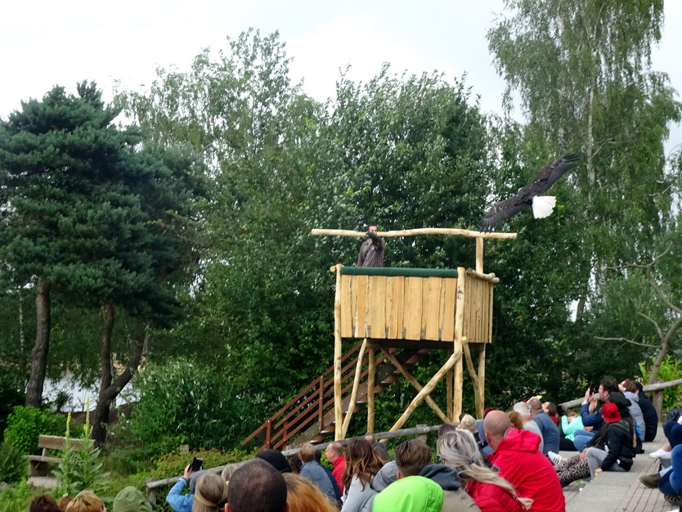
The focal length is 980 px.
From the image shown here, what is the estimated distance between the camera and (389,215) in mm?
24500

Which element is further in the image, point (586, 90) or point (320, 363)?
point (586, 90)

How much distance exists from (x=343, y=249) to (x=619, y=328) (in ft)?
28.8

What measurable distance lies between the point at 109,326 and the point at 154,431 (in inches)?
380

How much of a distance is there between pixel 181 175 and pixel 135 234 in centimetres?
446

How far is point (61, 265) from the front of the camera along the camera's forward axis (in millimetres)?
28486

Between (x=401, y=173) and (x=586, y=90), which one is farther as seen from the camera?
(x=586, y=90)

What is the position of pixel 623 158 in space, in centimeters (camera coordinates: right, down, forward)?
(889, -308, 3093)

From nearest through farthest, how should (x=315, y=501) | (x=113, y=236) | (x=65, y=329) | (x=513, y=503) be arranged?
(x=315, y=501) → (x=513, y=503) → (x=113, y=236) → (x=65, y=329)

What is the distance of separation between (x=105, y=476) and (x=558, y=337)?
12.7 metres

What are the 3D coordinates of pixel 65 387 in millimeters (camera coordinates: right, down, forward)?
(-10406, 4964, 37091)

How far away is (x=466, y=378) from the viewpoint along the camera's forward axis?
81.8ft

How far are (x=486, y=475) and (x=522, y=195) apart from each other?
1257cm

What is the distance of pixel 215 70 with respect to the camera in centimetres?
4103

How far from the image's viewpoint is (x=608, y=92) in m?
31.5

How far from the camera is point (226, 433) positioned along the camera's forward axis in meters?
24.1

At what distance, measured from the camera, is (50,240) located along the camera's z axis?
29314 mm

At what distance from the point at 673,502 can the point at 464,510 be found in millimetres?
5435

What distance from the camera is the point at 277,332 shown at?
25462 millimetres

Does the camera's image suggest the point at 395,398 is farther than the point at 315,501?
Yes

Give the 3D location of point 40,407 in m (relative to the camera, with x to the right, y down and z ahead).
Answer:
(-9.26, 4.67, 30.20)

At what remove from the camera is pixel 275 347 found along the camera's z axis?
25.6m

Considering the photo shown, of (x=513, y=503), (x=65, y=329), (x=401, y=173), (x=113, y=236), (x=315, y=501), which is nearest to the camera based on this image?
(x=315, y=501)
